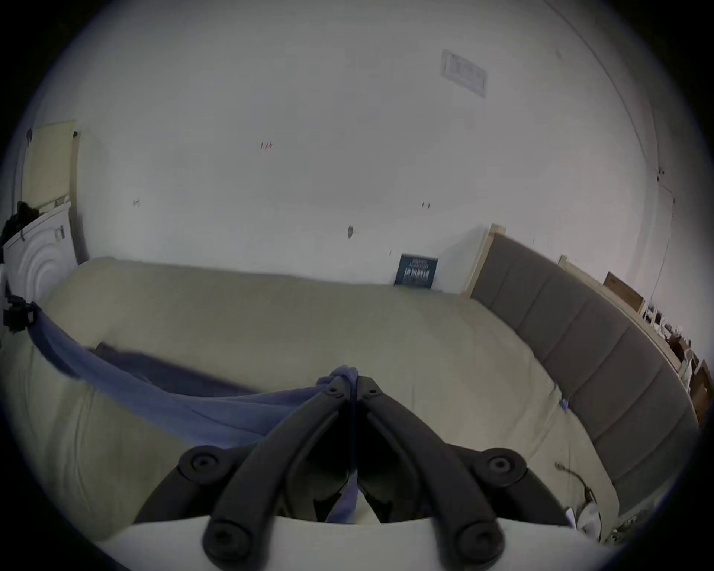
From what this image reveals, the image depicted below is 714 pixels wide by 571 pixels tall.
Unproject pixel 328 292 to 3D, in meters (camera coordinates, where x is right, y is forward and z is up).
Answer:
(-0.091, 0.657, -0.019)

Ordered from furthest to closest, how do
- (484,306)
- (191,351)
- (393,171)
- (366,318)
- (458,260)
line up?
(458,260)
(484,306)
(393,171)
(366,318)
(191,351)

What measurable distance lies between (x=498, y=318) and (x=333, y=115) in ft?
2.940

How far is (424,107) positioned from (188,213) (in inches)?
38.50

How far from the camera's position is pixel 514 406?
333mm

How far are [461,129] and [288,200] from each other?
71.5 cm

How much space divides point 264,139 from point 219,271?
0.485m

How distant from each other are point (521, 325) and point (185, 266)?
1.243 m

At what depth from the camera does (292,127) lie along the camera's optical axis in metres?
0.553

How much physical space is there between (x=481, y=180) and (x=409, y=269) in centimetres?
50.2

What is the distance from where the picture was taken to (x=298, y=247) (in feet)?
2.569

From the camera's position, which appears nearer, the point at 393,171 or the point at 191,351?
the point at 191,351

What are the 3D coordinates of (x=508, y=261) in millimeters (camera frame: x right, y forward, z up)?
(578, 670, 93)

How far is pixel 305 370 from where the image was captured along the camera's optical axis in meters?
0.385

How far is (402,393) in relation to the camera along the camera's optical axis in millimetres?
370

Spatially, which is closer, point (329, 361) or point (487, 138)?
point (329, 361)

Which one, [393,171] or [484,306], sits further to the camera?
[484,306]

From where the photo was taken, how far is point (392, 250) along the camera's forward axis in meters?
0.843

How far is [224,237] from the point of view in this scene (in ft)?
2.332

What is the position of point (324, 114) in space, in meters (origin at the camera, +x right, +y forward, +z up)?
(-0.106, 0.544, 0.565)

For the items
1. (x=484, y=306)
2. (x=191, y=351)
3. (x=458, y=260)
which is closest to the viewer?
(x=191, y=351)

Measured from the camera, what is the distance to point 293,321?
1.662 feet

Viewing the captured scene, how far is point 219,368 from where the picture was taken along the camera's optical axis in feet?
1.101
